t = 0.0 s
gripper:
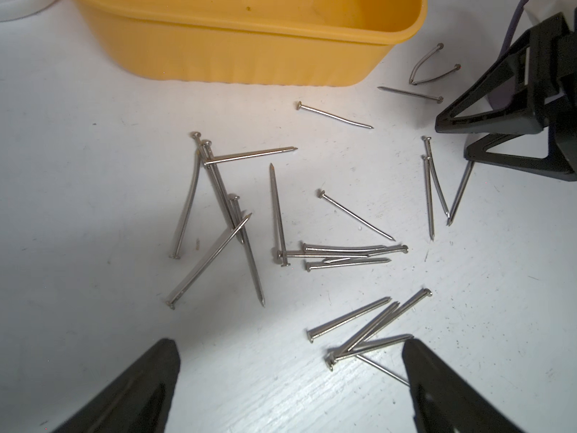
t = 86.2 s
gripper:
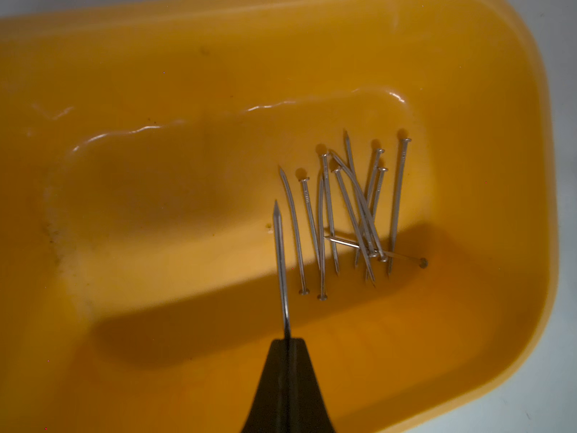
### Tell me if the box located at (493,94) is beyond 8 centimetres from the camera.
Yes.

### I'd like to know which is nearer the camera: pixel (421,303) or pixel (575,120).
Pixel (421,303).

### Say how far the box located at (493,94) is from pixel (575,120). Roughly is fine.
Approx. 15 centimetres.

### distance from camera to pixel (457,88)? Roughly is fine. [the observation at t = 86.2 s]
Approx. 12 centimetres.

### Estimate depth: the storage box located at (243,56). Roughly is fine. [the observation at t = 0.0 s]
Approx. 16 centimetres.

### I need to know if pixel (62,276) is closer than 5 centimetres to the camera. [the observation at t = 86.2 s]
No.

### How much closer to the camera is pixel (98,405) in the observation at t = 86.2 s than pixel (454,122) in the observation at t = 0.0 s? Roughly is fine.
8 centimetres.

